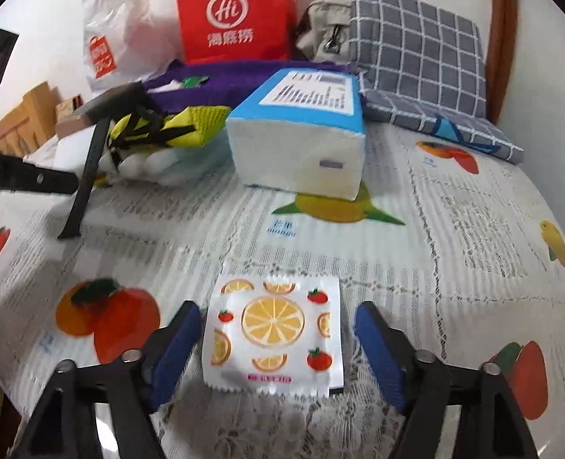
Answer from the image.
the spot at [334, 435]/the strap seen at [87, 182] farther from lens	strap seen at [87, 182]
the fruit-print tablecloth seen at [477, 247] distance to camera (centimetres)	14.2
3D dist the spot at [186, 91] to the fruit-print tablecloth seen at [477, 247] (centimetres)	36.0
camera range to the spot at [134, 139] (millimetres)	168
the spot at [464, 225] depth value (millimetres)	157
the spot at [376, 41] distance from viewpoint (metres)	0.300
